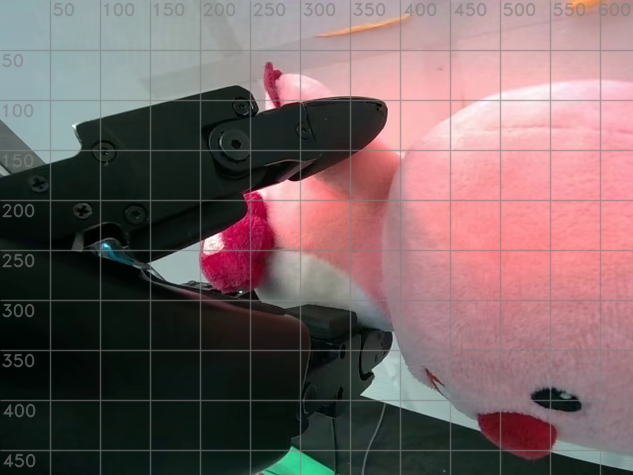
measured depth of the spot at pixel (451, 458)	70.4 centimetres
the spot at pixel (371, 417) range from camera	82.4 centimetres
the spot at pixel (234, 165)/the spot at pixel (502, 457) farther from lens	The spot at pixel (502, 457)
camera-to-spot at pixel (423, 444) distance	74.2 centimetres
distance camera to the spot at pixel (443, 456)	71.3 centimetres
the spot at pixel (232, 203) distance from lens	8.3 centimetres
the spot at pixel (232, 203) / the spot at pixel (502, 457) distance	77.4 centimetres
